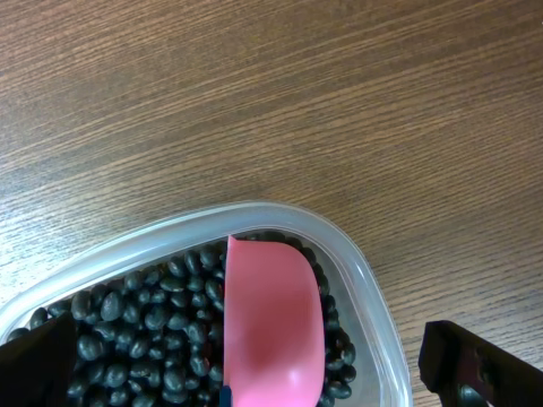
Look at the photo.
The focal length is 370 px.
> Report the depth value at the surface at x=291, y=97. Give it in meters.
0.206 m
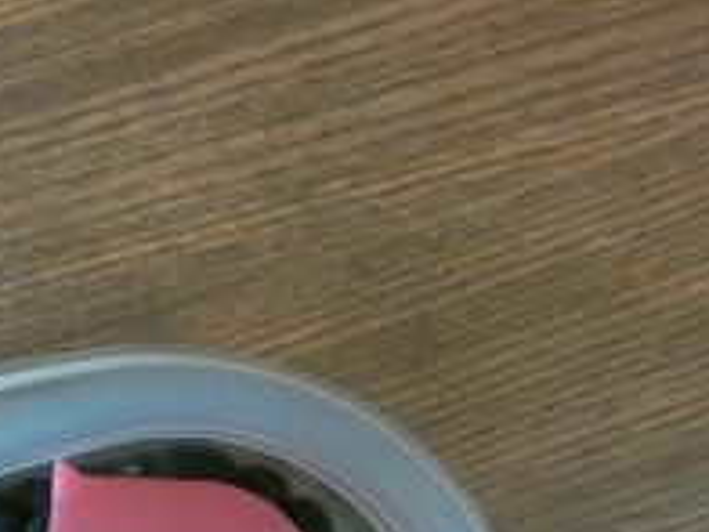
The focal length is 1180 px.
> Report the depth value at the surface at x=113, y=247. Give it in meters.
0.204 m
